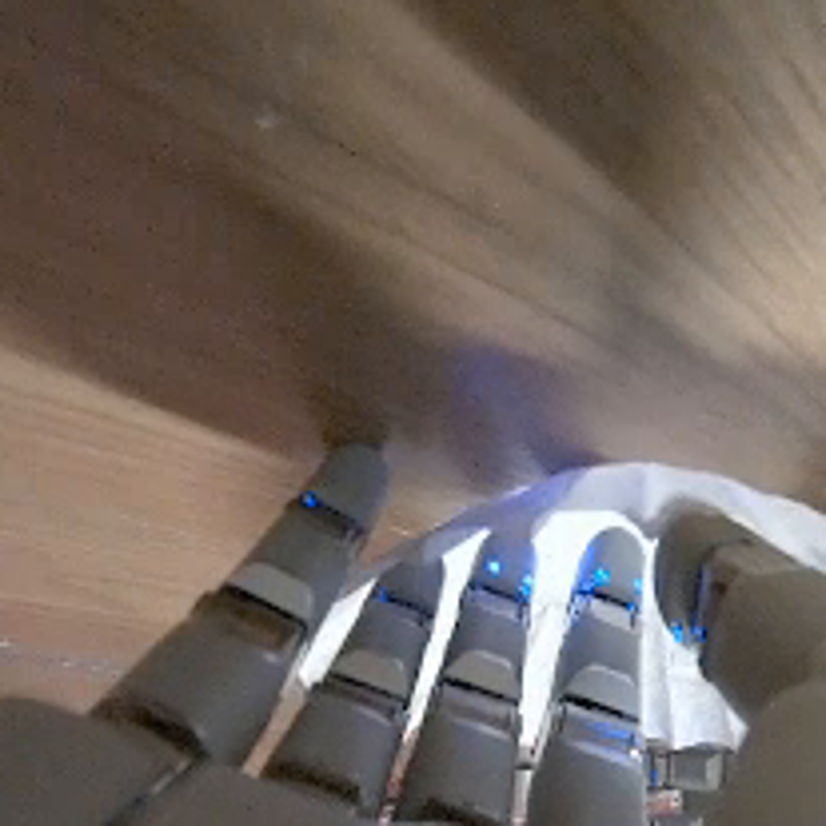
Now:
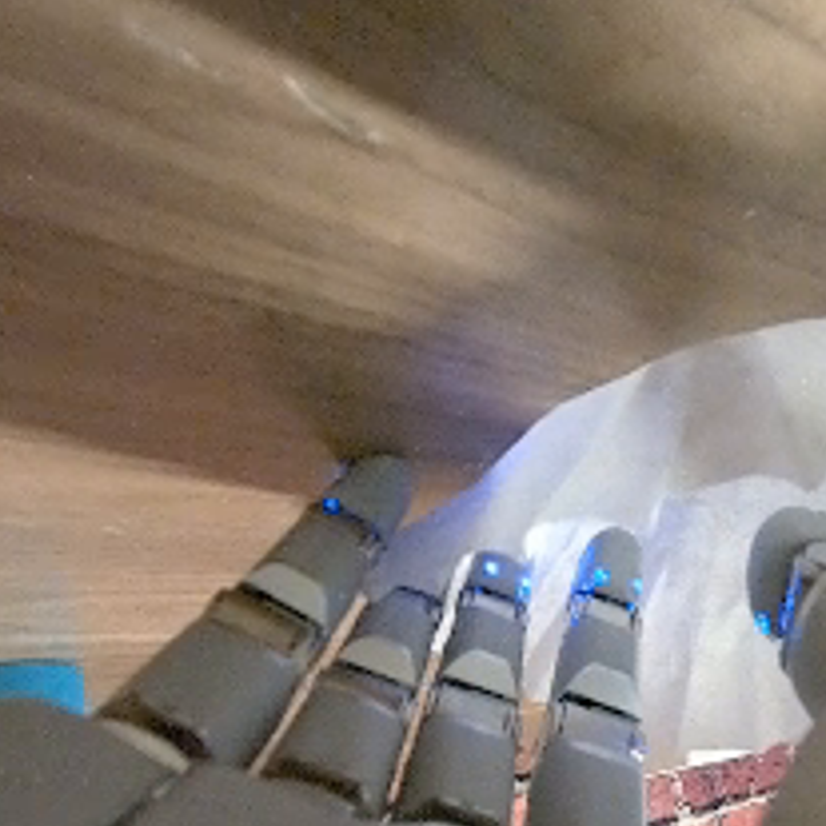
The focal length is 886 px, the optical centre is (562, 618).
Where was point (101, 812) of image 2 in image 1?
on the gripper
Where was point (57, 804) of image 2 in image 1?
on the gripper
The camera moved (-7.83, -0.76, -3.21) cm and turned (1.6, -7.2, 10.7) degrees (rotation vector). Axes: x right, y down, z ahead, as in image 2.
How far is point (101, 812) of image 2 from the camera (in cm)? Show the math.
Same point in image 1: it moves with the camera, so can't triangulate
Depth ~ 6.6 cm
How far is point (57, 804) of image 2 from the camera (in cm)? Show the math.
Same point in image 1: it moves with the camera, so can't triangulate
Depth ~ 6.5 cm
